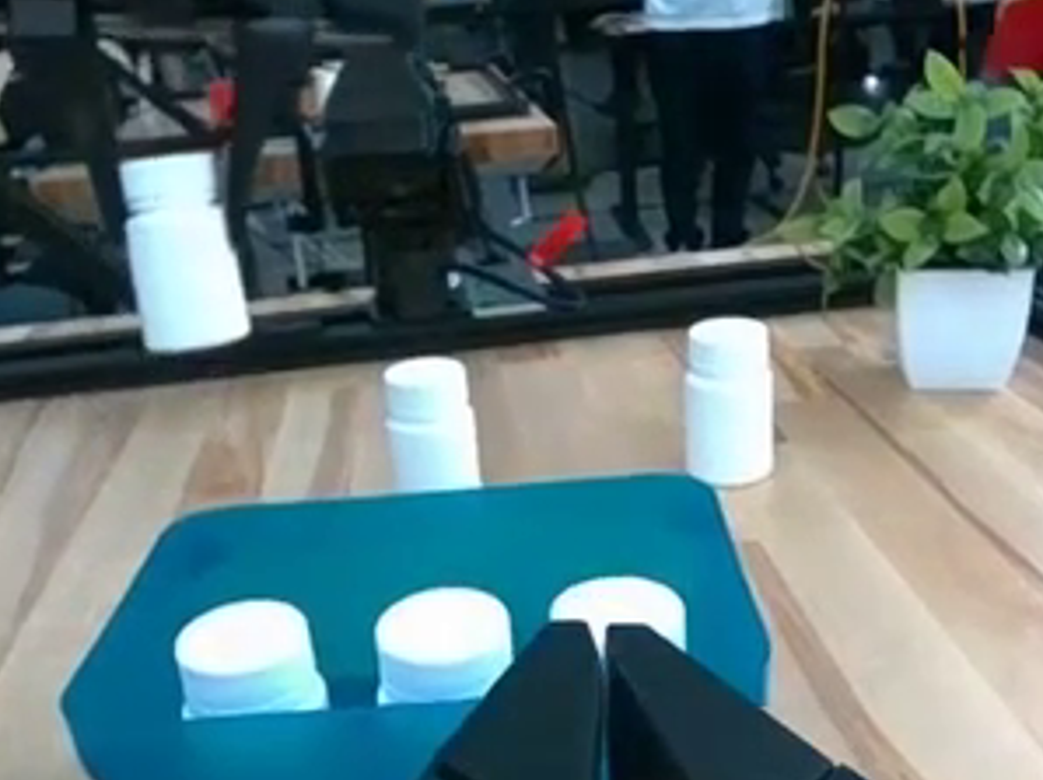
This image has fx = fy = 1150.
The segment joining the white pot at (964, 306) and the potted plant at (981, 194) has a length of 5.7 cm.
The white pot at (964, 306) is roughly 6.4 cm across.
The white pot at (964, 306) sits 58.1 cm from the camera.
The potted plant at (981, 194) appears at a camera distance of 55.4 cm.
